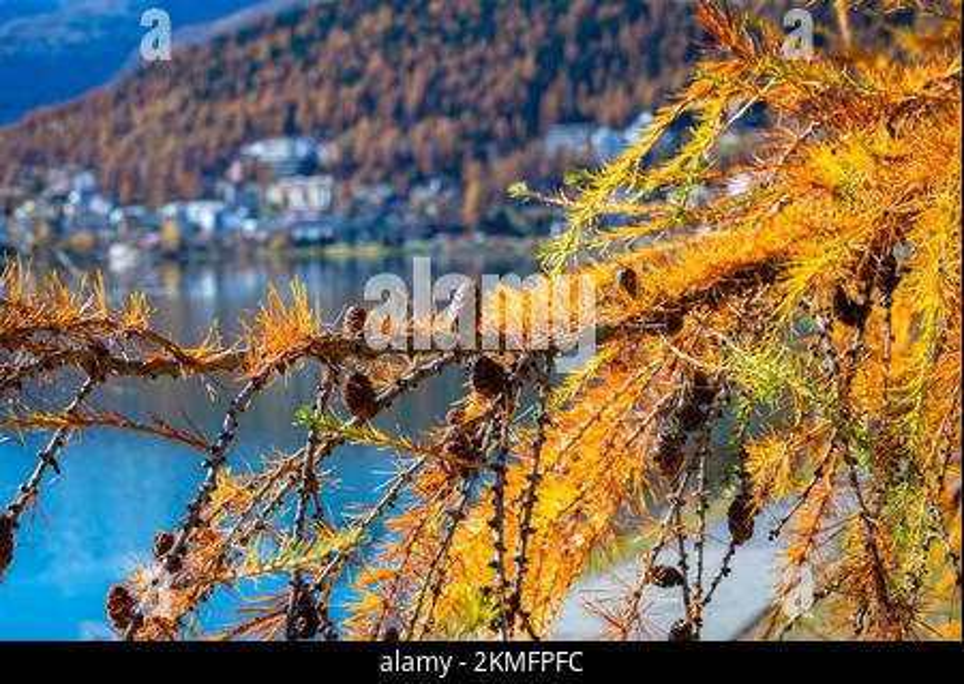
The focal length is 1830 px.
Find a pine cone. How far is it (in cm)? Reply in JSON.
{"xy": [669, 449], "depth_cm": 123.3}
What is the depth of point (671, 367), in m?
1.245
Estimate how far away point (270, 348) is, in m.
1.126
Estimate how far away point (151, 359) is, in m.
1.122
